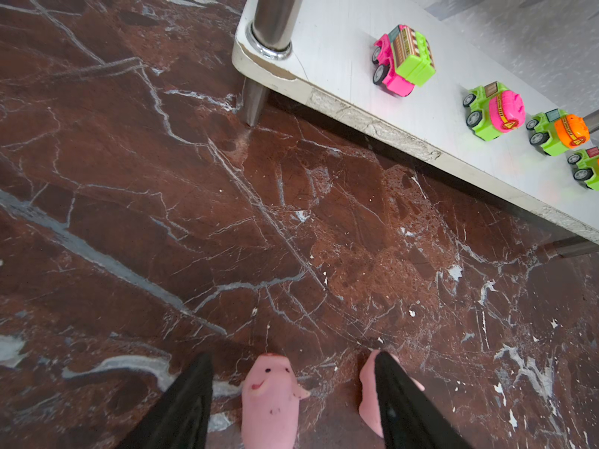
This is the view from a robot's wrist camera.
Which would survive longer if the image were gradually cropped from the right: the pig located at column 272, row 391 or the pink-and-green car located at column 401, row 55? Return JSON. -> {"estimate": "the pig"}
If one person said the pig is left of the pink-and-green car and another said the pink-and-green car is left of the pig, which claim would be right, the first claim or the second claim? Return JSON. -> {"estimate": "the first claim"}
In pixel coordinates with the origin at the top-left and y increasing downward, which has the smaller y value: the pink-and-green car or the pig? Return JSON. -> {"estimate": "the pink-and-green car"}
